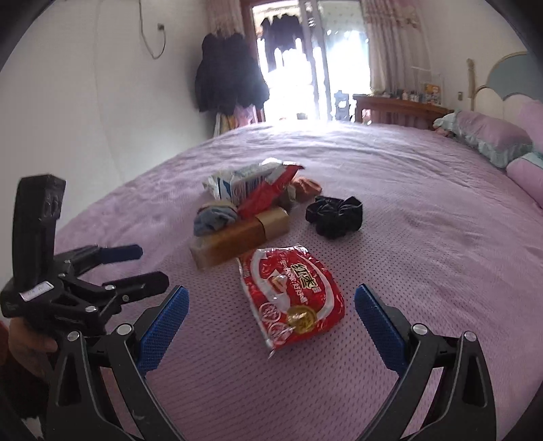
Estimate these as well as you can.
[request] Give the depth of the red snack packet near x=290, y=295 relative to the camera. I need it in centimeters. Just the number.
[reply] 15.2
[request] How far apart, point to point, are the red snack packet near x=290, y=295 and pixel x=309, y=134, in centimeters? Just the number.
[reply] 81.6
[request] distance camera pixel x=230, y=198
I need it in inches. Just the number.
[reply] 11.4
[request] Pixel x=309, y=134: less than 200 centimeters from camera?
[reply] Yep
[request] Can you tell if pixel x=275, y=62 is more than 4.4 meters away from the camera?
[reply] Nope
